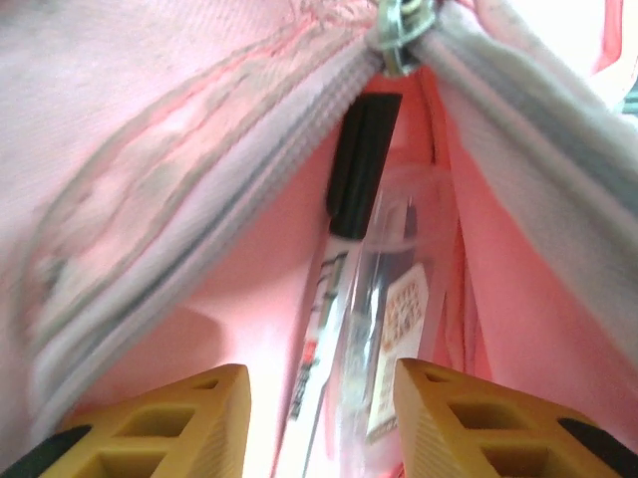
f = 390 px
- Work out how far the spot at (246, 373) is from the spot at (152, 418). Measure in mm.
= 23
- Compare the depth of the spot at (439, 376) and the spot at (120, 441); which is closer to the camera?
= spot at (120, 441)
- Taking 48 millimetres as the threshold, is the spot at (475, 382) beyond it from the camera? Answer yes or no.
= Yes.
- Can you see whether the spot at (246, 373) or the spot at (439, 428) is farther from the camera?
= spot at (246, 373)
